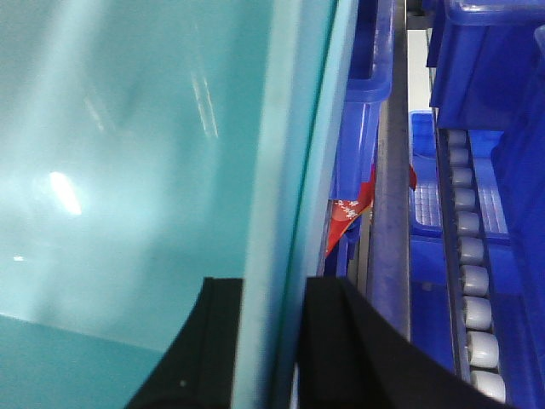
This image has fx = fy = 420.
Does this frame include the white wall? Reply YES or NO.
NO

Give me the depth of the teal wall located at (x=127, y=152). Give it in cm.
22.0

